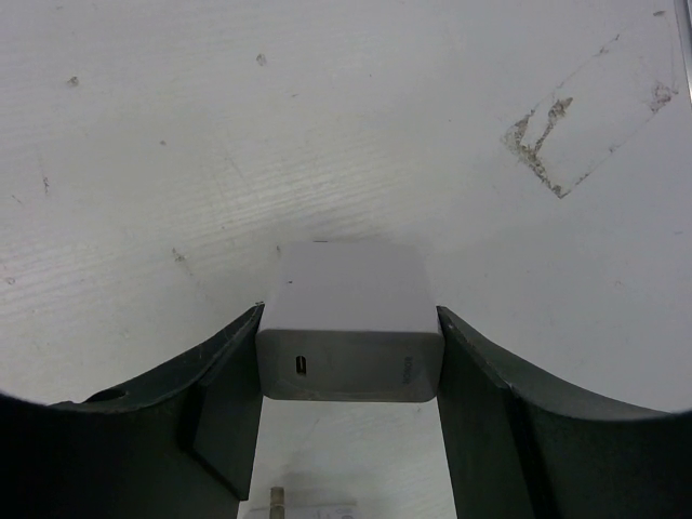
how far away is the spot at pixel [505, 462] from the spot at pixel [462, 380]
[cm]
3.1 cm
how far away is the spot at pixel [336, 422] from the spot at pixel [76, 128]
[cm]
16.9 cm
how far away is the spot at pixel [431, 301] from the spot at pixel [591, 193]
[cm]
13.3 cm
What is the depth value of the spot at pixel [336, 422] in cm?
19.9 cm
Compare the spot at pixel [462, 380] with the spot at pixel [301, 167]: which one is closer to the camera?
the spot at pixel [462, 380]
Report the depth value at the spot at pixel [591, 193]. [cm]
21.5 cm
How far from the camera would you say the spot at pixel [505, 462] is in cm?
7.9 cm
